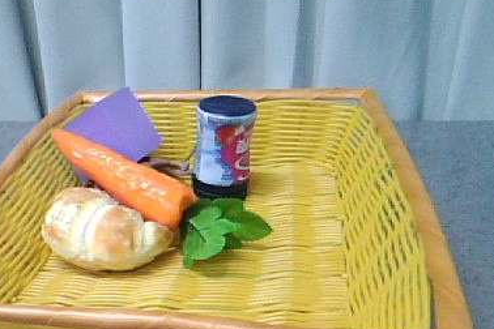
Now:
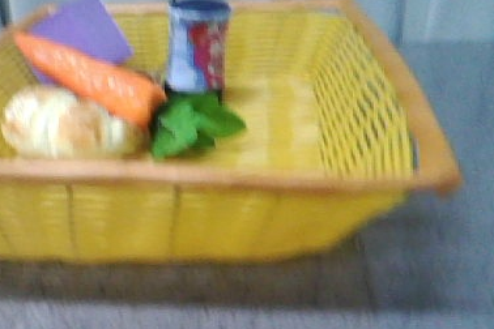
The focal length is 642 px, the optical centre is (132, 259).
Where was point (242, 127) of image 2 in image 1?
[267, 229]
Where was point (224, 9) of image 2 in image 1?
[250, 112]
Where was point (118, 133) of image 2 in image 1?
[150, 238]
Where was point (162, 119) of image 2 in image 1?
[192, 220]
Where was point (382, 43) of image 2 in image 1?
[402, 155]
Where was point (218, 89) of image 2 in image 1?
[245, 181]
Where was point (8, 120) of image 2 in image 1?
[48, 223]
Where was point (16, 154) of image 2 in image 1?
[54, 255]
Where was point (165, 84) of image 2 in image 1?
[193, 176]
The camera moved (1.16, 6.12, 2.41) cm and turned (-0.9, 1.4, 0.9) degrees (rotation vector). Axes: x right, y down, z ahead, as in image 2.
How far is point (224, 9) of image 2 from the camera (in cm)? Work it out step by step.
Same point in image 1: (250, 112)
Lens distortion: small
With the camera's turn undone = (250, 112) rotated by (0.9, -1.4, -0.9) degrees = (232, 100)
Disparity in y = 100 - 9 = 91 px
Pixels from centre = 100 - 259 = -159 px
Depth = (focal length · move down - pixels from centre · move ahead) / disparity = (642 · 6.12 - (-159) · 2.41) / 91 = (3929.04 - (-383.19)) / 91 = 4312.23 / 91 = 47.4 cm
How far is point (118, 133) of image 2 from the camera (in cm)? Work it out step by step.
Same point in image 1: (150, 238)
Lens distortion: small
With the camera's turn undone = (150, 238) rotated by (0.9, -1.4, -0.9) degrees = (134, 228)
Disparity in y = 228 - 133 = 95 px
Pixels from centre = 228 - 259 = -31 px
Depth = (focal length · move down - pixels from centre · move ahead) / disparity = (642 · 6.12 - (-31) · 2.41) / 95 = (3929.04 - (-74.71)) / 95 = 4003.75 / 95 = 42.1 cm
